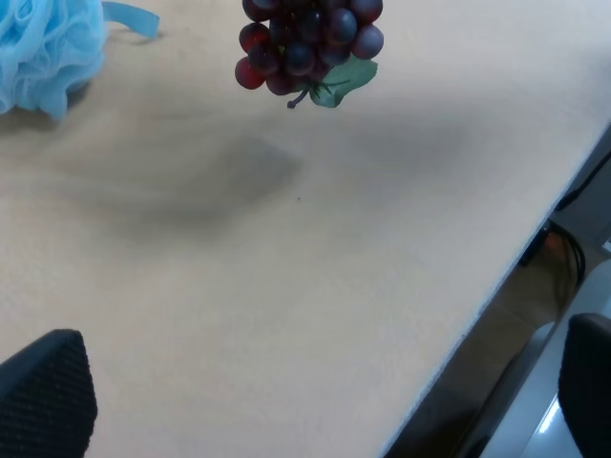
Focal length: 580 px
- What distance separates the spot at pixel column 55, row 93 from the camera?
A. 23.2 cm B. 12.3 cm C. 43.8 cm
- C. 43.8 cm
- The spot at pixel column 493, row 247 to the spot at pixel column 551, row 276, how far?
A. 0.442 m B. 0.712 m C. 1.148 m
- B. 0.712 m
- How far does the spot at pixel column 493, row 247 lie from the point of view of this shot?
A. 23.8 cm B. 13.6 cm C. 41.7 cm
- C. 41.7 cm
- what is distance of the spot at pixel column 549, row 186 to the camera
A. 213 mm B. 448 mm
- B. 448 mm
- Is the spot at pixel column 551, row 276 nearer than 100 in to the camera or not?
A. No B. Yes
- B. Yes
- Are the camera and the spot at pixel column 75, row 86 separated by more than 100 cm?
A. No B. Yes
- A. No
